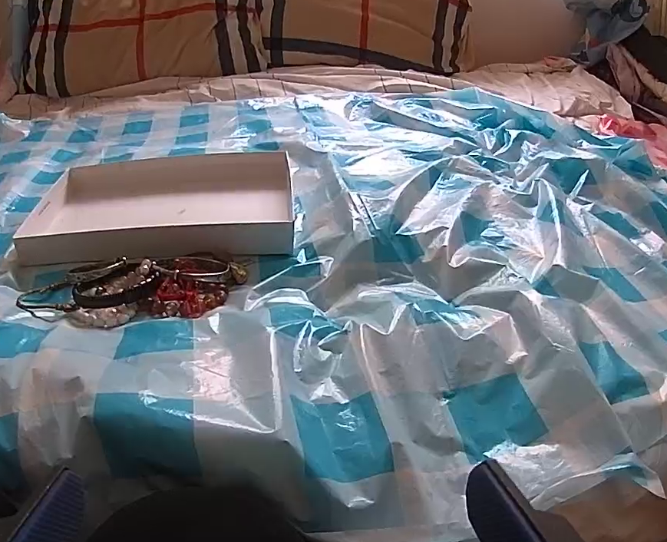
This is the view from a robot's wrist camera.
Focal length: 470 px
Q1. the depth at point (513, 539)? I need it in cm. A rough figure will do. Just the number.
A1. 8

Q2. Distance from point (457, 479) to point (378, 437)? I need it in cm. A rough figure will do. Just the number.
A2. 5

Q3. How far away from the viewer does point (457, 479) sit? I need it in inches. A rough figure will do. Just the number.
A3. 10

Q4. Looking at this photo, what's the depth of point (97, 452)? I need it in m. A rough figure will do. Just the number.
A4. 0.22

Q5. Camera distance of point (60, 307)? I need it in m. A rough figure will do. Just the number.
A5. 0.35

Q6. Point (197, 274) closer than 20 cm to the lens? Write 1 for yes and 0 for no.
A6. 0

